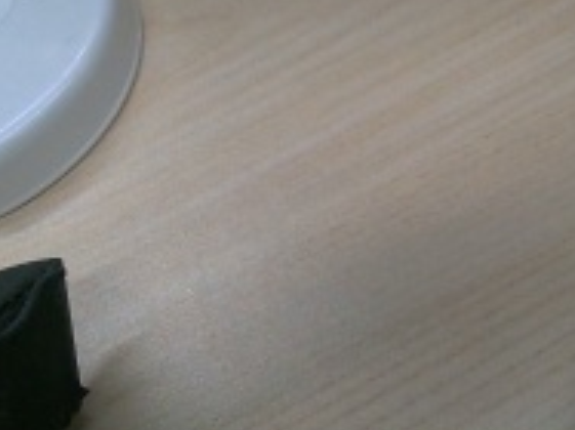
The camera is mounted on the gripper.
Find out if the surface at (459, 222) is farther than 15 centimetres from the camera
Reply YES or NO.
NO
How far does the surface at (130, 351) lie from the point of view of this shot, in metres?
Around 0.103 metres.
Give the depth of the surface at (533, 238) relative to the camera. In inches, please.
About 4.3 inches from the camera.
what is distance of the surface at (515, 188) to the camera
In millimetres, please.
Somewhere near 113 millimetres.
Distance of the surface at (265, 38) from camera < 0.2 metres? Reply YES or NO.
YES
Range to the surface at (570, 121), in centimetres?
About 12.0 centimetres.
